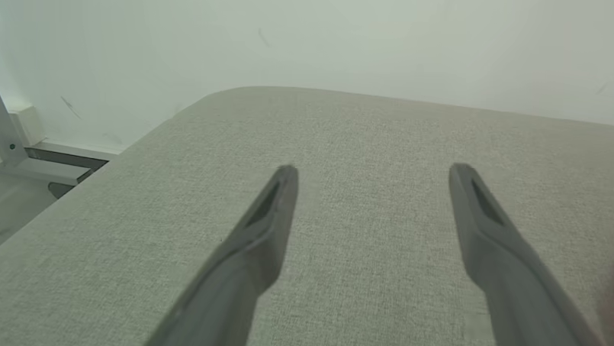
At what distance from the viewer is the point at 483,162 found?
0.326m

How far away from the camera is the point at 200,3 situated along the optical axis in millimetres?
679

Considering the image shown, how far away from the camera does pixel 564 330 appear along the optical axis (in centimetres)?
5.5

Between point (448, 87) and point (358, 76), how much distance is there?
0.530 ft

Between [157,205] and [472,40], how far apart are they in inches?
20.92

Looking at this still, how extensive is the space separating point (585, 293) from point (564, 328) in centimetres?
20.8

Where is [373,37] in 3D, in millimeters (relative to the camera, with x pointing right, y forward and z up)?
(113, 622, 233)

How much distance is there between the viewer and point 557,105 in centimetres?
58.2

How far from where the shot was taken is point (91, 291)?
25.0cm

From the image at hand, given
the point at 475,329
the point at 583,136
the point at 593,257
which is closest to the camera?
the point at 475,329

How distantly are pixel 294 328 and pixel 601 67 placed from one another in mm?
640

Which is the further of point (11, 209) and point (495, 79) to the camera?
point (11, 209)

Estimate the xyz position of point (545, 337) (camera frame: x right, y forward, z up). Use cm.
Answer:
(4.0, 5.7, -2.8)

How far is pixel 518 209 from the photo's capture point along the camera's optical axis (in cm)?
27.0

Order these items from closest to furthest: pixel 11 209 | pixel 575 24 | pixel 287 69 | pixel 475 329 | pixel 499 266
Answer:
pixel 499 266 < pixel 475 329 < pixel 575 24 < pixel 287 69 < pixel 11 209

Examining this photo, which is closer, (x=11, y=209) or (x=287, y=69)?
(x=287, y=69)

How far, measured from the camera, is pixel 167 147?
40.0 cm

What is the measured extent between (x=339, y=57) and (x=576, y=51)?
1.305 ft

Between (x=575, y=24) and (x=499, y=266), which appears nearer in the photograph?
(x=499, y=266)

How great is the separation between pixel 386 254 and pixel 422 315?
0.048m

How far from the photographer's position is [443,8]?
0.567m

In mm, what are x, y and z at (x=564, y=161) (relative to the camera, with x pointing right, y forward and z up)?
(249, 323, 11)

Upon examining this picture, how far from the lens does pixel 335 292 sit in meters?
0.231
